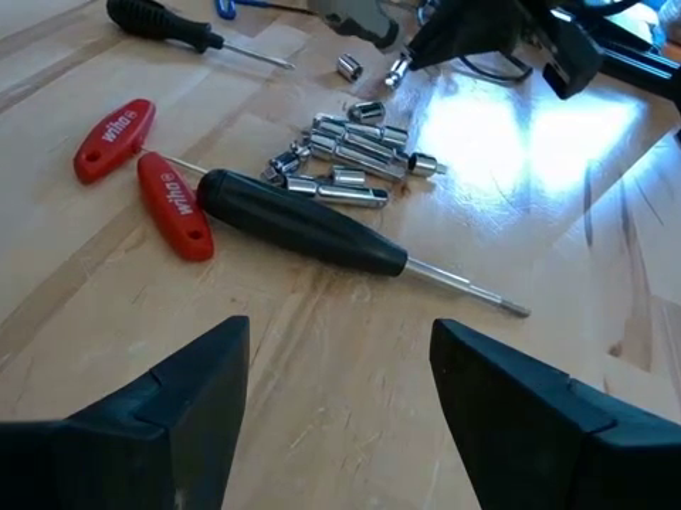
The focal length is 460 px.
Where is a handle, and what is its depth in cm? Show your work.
Pixel: (172, 204)
Endpoints: (153, 219), (194, 197)
Size in pixels = √((194 − 153)² + (219 − 197)²) = 47 px
Real size ≈ 2.5 cm
Depth = focal length × real size / size in pixels = 460 × 2.5 / 47 = 24.5 cm
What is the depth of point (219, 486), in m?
0.083
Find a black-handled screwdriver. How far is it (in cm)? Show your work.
Pixel: (266, 211)
Endpoints: (197, 186), (529, 311)
Size in pixels = √((529 − 197)² + (311 − 186)²) = 355 px
Real size ≈ 20.4 cm
Depth = focal length × real size / size in pixels = 460 × 20.4 / 355 = 26.4 cm
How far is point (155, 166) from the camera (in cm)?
25.7
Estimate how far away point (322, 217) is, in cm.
24.9
